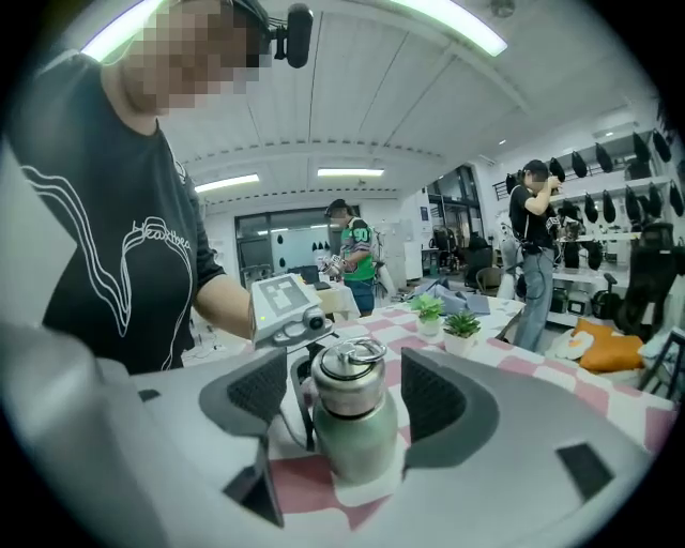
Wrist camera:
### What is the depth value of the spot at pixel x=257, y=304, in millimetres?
I'd estimate 170 millimetres.

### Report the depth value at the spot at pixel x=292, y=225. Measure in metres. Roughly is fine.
4.23 metres or so.

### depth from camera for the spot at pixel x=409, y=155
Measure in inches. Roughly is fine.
Maybe 95 inches.

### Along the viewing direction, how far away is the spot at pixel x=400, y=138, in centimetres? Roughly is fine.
That's 207 centimetres.

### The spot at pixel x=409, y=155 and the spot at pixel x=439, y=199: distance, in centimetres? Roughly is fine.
305 centimetres

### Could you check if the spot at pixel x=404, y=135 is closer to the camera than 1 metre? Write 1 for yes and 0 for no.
0

